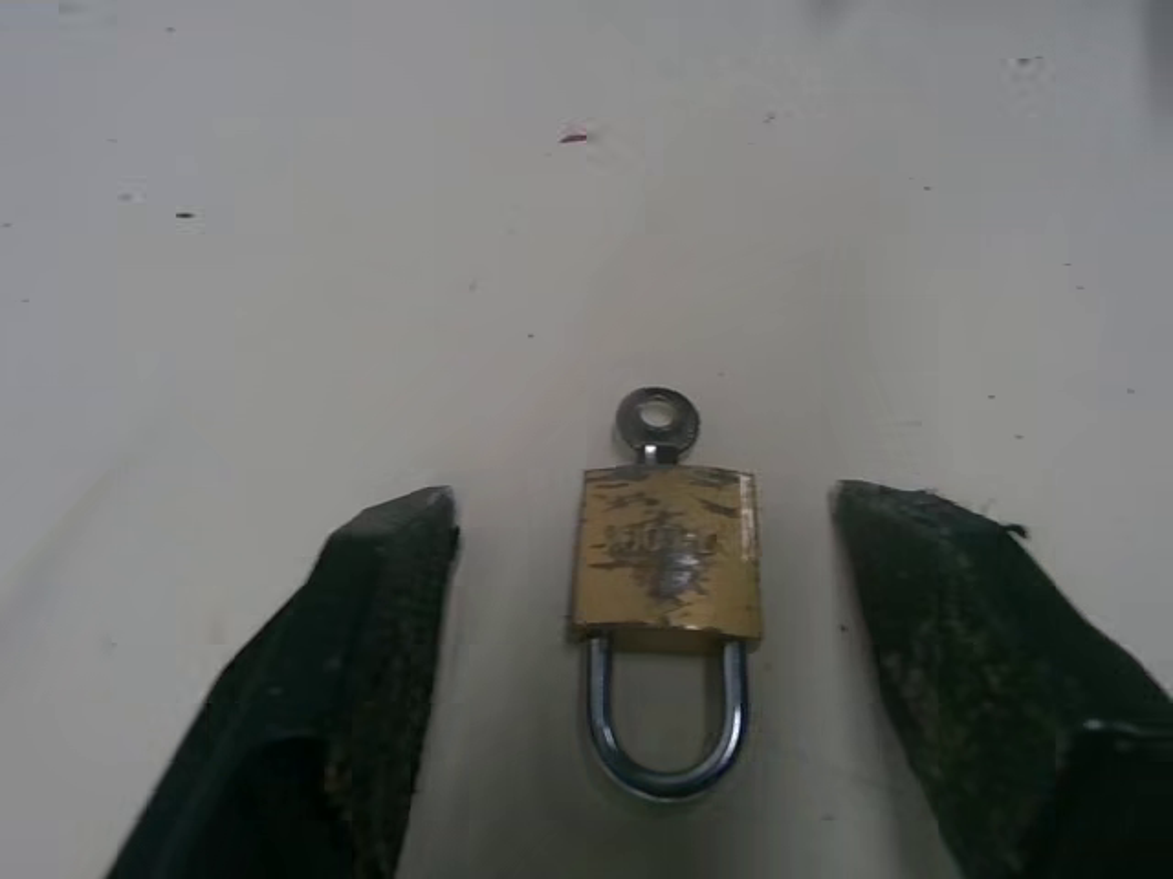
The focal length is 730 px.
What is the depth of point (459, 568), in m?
0.10
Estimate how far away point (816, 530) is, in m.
0.10
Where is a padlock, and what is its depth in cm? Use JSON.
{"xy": [666, 566], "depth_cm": 9.1}
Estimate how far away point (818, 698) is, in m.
0.09
